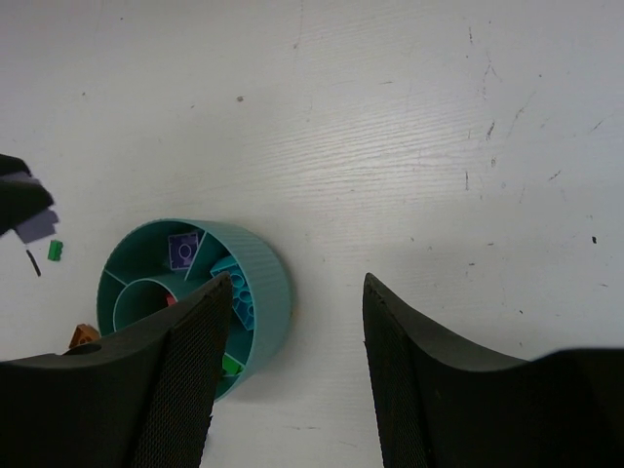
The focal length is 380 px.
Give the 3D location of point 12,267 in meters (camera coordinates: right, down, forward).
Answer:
(-0.383, 0.036, 0.482)

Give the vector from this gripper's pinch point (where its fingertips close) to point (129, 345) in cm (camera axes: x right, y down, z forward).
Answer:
(-3.2, 0.6, -7.0)

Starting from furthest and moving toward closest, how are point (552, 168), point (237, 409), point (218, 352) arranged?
point (237, 409) > point (552, 168) > point (218, 352)

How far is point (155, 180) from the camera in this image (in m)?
0.41

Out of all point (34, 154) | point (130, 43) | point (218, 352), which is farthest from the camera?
point (34, 154)

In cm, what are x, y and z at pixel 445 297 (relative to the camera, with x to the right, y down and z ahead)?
(11.2, 4.9, 32.1)

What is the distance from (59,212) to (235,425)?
32.5cm

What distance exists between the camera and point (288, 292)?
336 millimetres

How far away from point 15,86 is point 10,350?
337 millimetres

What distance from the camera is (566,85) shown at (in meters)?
0.29

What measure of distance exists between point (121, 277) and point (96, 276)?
15.4 cm

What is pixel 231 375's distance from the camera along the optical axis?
0.30 metres

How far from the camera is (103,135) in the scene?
435 millimetres

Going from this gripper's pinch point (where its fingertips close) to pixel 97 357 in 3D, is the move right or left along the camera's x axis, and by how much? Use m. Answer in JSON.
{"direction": "left", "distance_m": 0.033}

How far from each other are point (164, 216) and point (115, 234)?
0.07 meters

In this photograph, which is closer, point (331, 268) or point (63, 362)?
point (63, 362)

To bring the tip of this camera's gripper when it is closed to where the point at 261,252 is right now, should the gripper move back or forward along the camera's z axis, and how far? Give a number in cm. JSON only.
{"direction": "forward", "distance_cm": 17.2}

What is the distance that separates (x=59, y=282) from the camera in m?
0.46

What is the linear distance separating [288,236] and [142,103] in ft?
0.74

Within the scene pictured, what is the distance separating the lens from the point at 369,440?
1.121 feet

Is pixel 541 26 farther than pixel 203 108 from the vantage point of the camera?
No

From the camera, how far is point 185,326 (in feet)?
0.32

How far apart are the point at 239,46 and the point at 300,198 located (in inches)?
6.63

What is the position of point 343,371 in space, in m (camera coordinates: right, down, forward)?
(0.029, 0.121, 0.349)

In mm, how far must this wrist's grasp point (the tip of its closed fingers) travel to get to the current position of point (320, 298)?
210

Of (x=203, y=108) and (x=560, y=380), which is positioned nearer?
(x=560, y=380)

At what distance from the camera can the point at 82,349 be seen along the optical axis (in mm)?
77
